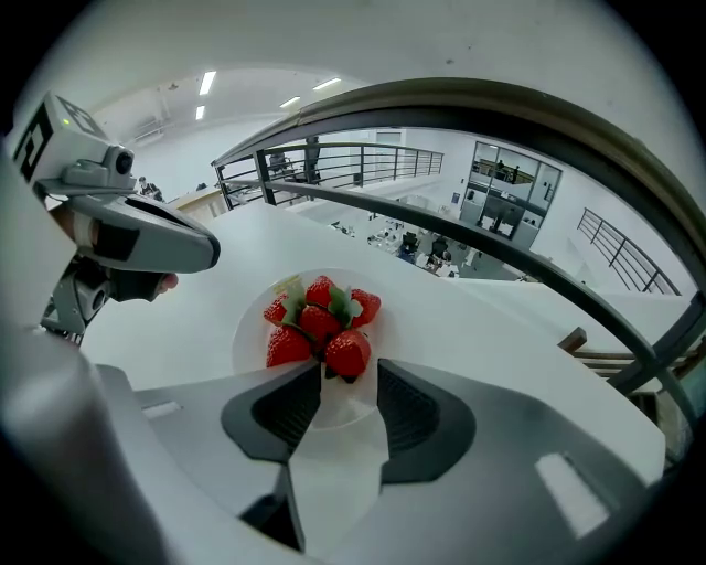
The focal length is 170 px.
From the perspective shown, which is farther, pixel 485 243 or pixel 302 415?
pixel 485 243

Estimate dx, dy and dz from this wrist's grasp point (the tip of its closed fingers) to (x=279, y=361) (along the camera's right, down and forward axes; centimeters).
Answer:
(-4.8, 1.1, 1.1)

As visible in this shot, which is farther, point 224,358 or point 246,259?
point 246,259

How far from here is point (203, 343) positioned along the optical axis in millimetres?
142

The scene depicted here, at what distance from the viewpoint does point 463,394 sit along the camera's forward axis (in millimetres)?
55

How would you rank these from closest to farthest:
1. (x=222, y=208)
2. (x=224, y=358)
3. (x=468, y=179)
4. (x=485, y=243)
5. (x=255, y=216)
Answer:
(x=224, y=358)
(x=485, y=243)
(x=255, y=216)
(x=222, y=208)
(x=468, y=179)

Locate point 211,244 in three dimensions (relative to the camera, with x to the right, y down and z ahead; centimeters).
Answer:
(-9.0, -2.3, 8.9)

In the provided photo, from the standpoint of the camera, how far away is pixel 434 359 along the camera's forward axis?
13.3 cm

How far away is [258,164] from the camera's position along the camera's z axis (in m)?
0.648

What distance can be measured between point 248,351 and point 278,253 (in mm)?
178

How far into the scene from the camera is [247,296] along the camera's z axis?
7.70 inches

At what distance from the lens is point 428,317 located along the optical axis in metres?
0.169

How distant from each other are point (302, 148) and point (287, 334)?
113.71 inches

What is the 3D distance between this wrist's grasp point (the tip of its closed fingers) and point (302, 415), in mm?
44

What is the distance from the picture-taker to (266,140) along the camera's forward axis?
18.78 inches

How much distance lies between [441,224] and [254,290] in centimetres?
32.1

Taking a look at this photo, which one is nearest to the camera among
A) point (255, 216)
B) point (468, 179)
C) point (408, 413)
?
point (408, 413)

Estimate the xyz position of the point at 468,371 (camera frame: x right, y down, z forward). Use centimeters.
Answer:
(10.7, 8.3, 12.1)

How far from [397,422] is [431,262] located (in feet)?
17.054

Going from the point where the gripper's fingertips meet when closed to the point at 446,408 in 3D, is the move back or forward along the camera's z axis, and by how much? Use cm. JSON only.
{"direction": "back", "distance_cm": 5.5}

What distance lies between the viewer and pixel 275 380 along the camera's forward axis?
0.235ft

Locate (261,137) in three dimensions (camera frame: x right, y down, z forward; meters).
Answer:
(-0.336, -0.541, 0.474)

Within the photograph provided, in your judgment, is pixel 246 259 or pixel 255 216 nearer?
pixel 246 259

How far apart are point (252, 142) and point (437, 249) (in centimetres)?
544.6

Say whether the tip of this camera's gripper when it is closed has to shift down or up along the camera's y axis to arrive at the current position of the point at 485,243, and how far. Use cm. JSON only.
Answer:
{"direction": "up", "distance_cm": 11.3}

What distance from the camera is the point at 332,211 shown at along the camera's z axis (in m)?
3.034
